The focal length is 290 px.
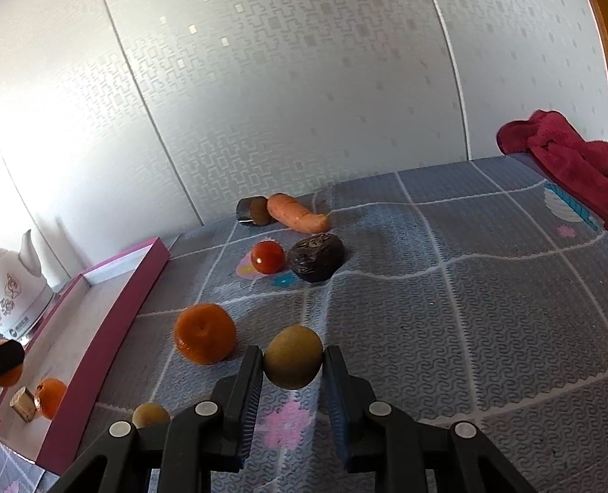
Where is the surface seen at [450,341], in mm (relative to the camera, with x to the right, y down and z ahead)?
(81, 50, 135)

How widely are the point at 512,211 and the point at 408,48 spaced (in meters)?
0.221

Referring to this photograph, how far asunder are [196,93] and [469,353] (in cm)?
38.1

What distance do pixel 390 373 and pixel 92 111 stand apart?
484 millimetres

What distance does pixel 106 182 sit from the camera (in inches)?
14.62

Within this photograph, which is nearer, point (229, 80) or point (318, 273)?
point (318, 273)

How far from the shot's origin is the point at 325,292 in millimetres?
192

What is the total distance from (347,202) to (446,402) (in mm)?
227

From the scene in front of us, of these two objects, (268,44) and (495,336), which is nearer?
(495,336)

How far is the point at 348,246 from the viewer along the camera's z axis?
0.752 feet

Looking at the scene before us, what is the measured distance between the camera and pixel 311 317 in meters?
0.182

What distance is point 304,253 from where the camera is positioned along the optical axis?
0.214 m

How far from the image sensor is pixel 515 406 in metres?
0.091

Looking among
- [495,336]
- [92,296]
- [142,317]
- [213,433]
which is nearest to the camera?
[213,433]

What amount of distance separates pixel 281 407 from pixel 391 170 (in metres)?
0.314

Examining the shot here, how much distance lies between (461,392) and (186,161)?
1.286 ft

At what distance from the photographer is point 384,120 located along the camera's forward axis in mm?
321

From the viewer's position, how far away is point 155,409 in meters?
0.122

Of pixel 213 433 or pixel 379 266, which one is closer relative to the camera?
pixel 213 433

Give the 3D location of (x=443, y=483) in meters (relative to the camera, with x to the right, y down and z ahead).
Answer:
(0.040, 0.063, 0.051)

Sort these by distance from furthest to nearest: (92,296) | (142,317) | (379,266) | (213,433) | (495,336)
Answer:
(92,296)
(142,317)
(379,266)
(495,336)
(213,433)

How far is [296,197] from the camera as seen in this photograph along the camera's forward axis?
37.1cm

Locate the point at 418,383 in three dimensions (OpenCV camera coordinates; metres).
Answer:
(0.058, 0.066, 0.122)
